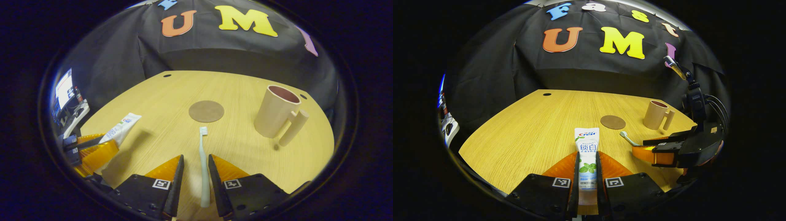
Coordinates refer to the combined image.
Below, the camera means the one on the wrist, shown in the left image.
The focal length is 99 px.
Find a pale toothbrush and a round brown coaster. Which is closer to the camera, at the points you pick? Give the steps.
Pale toothbrush: pixel (202, 162), depth ≈ 14.0 cm
Round brown coaster: pixel (206, 111), depth ≈ 25.6 cm
Comparison: 14.0 < 25.6
Closer: pale toothbrush
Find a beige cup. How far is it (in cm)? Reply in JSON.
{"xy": [276, 111], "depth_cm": 13.1}
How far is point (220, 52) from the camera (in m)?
0.473
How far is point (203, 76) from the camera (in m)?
0.502
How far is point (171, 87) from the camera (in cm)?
41.7
